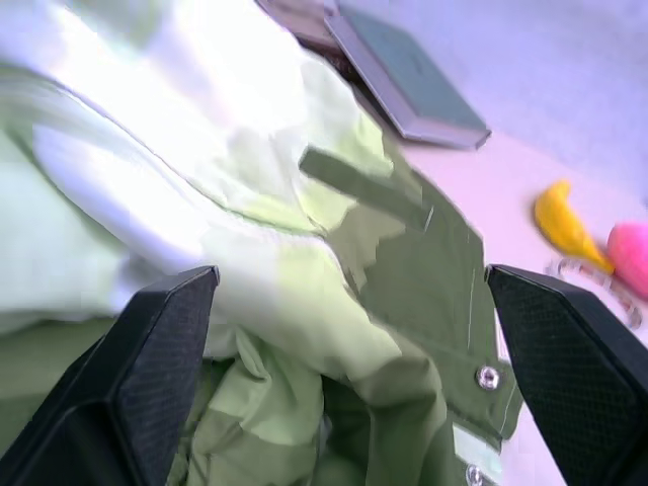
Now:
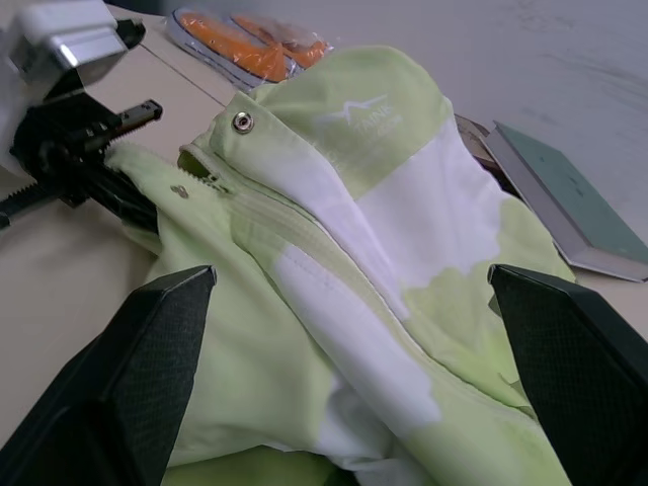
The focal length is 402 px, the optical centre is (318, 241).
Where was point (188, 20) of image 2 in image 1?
out of view
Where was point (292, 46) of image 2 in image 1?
out of view
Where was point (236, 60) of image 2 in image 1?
out of view
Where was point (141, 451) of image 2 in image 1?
on the gripper
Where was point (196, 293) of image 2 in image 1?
on the gripper
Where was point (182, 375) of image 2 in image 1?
on the gripper
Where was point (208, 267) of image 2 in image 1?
on the gripper
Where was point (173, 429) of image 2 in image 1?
on the gripper
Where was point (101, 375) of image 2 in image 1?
on the gripper
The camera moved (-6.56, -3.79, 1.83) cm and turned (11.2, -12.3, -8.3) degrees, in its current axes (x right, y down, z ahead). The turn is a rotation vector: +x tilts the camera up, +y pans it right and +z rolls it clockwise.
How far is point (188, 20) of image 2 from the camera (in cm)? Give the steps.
In image 1: out of view, so can't triangulate
Depth ≈ 52.2 cm
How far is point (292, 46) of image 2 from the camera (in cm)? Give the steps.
In image 1: out of view, so can't triangulate
Depth ≈ 56.9 cm
